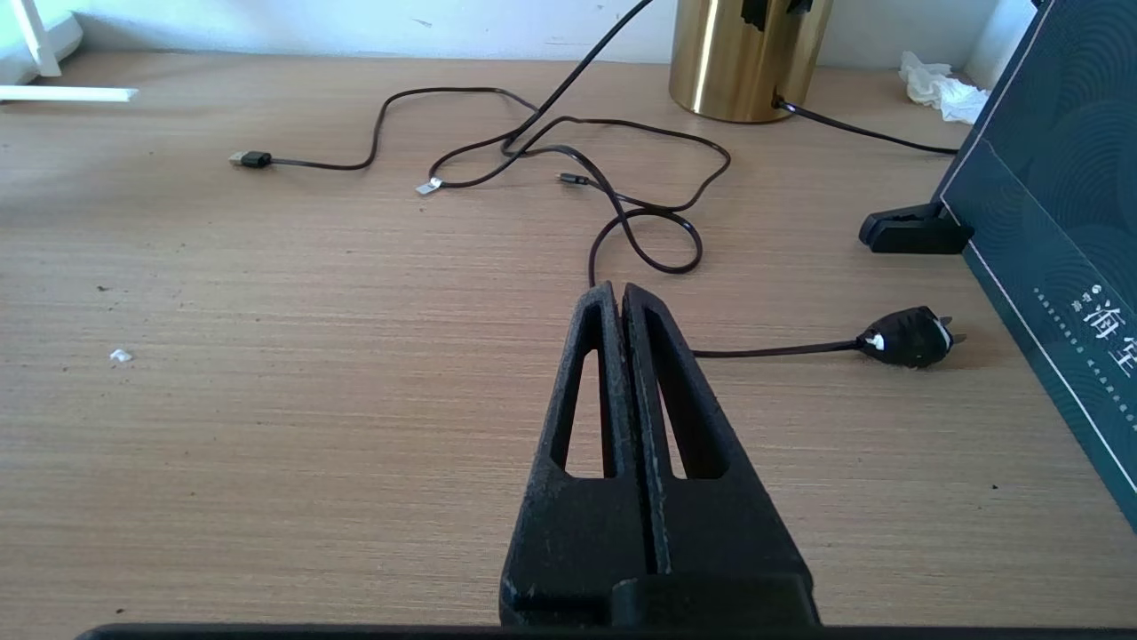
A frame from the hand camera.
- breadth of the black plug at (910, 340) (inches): 1.2
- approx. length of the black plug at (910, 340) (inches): 1.8
